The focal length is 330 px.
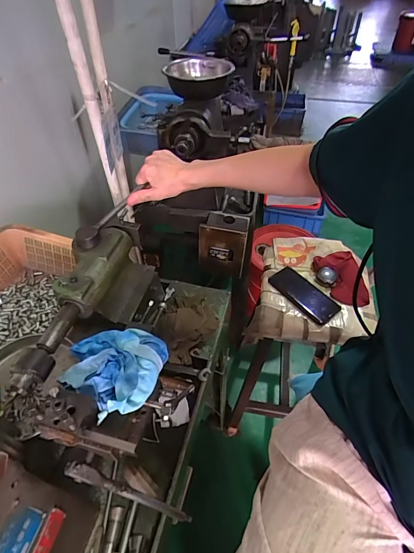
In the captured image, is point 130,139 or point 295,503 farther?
point 130,139

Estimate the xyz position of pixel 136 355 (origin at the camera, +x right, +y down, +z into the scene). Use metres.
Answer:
(-0.085, 0.096, 0.407)

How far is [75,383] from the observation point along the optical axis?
0.394 m

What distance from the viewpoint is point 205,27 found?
183.1cm

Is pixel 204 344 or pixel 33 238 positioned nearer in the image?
pixel 204 344

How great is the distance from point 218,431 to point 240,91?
114.1 centimetres

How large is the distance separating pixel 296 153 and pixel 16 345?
481 millimetres

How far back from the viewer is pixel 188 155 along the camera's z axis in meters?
0.799

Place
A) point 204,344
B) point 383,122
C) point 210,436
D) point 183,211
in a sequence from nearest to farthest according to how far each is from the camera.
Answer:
point 383,122, point 204,344, point 183,211, point 210,436

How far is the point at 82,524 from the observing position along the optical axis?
476 mm

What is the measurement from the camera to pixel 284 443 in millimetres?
390

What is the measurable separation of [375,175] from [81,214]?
1.129 meters

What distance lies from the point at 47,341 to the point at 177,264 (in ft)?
2.325

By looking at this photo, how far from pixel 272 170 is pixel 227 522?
1.067 meters

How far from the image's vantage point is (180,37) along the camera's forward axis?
2.229 m

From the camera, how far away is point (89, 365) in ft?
1.339

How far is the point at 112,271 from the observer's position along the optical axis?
512 millimetres

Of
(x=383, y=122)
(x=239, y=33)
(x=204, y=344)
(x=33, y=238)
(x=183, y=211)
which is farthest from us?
(x=239, y=33)

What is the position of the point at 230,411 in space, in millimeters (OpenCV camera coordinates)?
(87, 504, 1255)

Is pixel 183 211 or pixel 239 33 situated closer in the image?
pixel 183 211

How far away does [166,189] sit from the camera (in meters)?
0.552

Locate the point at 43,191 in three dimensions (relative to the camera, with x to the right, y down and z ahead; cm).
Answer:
(-54.0, -28.0, 109.9)

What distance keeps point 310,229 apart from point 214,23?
1.262 metres
